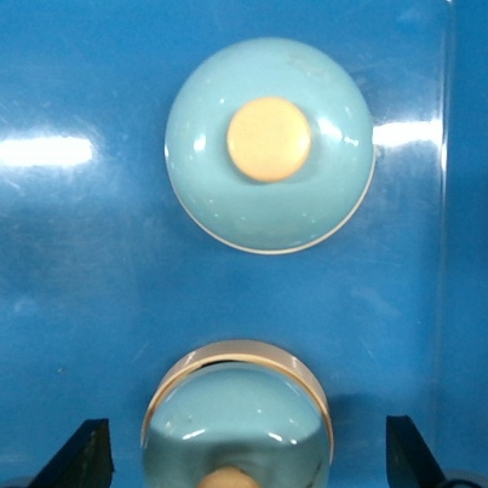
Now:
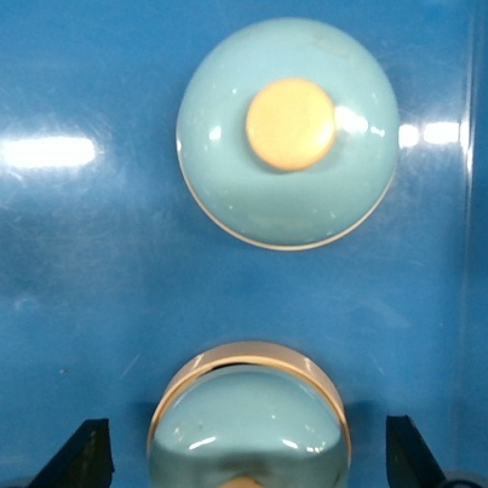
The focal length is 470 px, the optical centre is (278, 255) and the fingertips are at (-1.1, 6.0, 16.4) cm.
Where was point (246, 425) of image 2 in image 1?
[233, 419]
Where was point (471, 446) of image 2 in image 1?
[450, 436]
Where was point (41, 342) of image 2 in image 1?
[40, 342]
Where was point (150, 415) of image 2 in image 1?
[144, 411]
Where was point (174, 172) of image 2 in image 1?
[164, 181]
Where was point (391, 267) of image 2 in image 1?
[371, 268]
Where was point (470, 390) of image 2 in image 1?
[447, 384]
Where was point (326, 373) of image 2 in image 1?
[310, 369]
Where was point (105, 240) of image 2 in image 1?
[100, 245]
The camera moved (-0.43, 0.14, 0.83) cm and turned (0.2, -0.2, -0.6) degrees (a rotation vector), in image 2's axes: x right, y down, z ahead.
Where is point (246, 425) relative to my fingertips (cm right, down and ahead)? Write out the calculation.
In image 1: (233, 419)
Lens distortion: small
Without the rotation = (233, 419) rotated by (-0.2, 0.2, 0.6) degrees = (233, 420)
Parallax in x = 233 - 246 = -13 px
Pixels from centre = 233 - 278 = -45 px
Depth = (focal length * move right - pixels from centre * move ahead) / parallax = (470 * (-0.43) - (-45) * 0.83) / (-13) = (-202.1 - (-37.35)) / (-13) = -164.75 / (-13) = 12.7 cm
Right of the camera = (x - centre x) * depth / focal length = (246 - 278) * 12.7 / 470 = -0.9 cm
Down from the camera = (y - centre y) * depth / focal length = (425 - 255) * 12.7 / 470 = 4.6 cm
Offset = (right, down, depth) - fingertips = (-0.9, 4.6, 12.7) - (-1.1, 6.0, 16.4) = (0.2, -1.4, -3.7) cm
Is that point where the fingertips would close? maybe
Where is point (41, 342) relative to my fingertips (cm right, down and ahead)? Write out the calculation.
In image 1: (40, 342)
Lens distortion: small
Without the rotation = (40, 342) rotated by (-0.2, 0.2, 0.6) degrees = (41, 341)
Parallax in y = 341 - 342 = -1 px, too small to triangulate
Estimated depth ≈ 15.5 cm
Right of the camera = (x - centre x) * depth / focal length = (41 - 278) * 15.5 / 470 = -7.8 cm
Down from the camera = (y - centre y) * depth / focal length = (342 - 255) * 15.5 / 470 = 2.9 cm
Offset = (right, down, depth) - fingertips = (-7.8, 2.9, 15.5) - (-1.1, 6.0, 16.4) = (-6.7, -3.1, -0.9) cm
Is that point where the fingertips would close? no
